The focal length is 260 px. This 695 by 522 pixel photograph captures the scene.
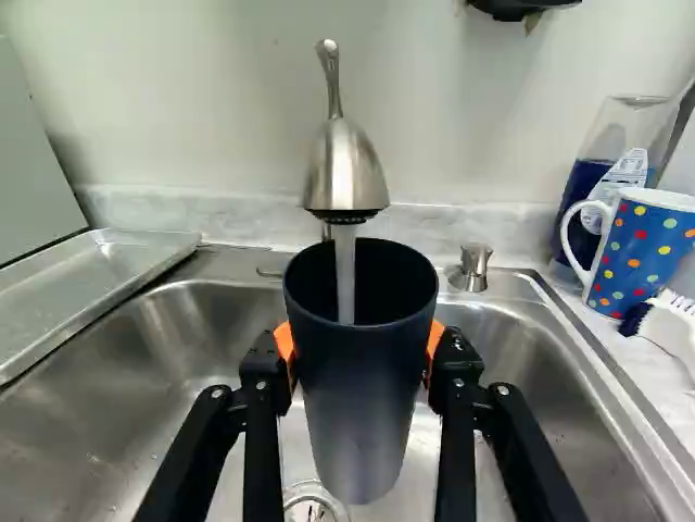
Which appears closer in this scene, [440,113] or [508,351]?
[508,351]

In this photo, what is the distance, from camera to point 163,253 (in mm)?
447

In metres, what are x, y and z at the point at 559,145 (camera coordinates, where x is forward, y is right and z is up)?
(0.377, 0.297, 0.185)

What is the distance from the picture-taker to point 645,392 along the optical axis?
0.231m

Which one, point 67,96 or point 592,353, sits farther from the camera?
point 67,96

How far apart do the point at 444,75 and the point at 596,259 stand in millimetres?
312

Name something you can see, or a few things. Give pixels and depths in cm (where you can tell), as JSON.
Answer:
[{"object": "metal tray", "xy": [103, 285]}, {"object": "blue dotted mug", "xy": [640, 256], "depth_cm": 27.3}, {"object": "steel sink", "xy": [103, 401], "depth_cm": 30.4}, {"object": "faucet", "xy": [344, 173]}, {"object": "white brush", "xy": [669, 325]}]

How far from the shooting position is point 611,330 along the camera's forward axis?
0.988 feet

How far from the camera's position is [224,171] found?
0.458 m

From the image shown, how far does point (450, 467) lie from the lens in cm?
8.9

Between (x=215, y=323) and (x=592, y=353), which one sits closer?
(x=592, y=353)

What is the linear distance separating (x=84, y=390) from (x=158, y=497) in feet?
1.085

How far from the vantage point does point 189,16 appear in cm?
35.3

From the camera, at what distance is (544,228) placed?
41.5cm

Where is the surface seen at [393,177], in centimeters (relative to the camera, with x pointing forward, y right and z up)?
(43.0, 6.0, 15.4)

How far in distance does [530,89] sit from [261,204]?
439mm

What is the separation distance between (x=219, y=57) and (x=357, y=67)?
0.668 ft

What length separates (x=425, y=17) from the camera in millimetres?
327
